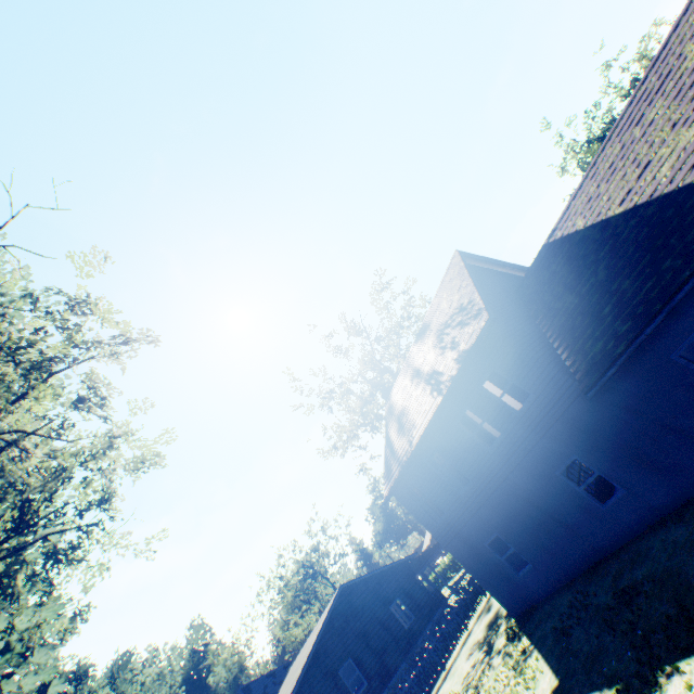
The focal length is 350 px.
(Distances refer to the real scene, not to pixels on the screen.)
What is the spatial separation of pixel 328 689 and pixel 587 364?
22951mm

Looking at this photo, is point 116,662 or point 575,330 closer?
point 575,330

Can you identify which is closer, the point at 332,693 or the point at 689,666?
the point at 689,666

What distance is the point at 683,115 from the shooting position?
30.8ft

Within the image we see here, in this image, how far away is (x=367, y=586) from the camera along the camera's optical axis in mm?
24781

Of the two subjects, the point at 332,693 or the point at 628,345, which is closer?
the point at 628,345

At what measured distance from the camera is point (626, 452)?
33.0 ft

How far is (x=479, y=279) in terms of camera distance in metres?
16.1

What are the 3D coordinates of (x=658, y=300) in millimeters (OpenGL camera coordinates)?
(7735, 1143, -8609)

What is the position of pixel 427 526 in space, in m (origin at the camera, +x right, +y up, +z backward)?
(3.82, -8.49, -16.42)

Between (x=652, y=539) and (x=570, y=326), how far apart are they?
20.8 ft

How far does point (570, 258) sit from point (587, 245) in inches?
29.2

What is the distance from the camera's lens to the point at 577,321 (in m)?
11.3

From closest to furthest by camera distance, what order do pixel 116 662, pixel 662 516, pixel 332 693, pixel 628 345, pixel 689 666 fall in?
pixel 689 666
pixel 628 345
pixel 662 516
pixel 332 693
pixel 116 662

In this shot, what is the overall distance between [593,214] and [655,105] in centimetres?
320

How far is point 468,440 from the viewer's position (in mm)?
13625

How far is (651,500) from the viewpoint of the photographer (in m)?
9.92

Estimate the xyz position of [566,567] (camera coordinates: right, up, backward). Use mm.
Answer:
(7717, -7755, -12195)

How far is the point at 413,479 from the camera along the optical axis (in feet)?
53.4

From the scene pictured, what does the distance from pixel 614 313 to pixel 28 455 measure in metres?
16.7

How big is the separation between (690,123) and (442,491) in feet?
47.6

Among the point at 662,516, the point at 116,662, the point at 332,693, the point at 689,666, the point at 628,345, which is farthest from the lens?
the point at 116,662

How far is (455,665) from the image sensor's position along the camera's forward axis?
1666 centimetres
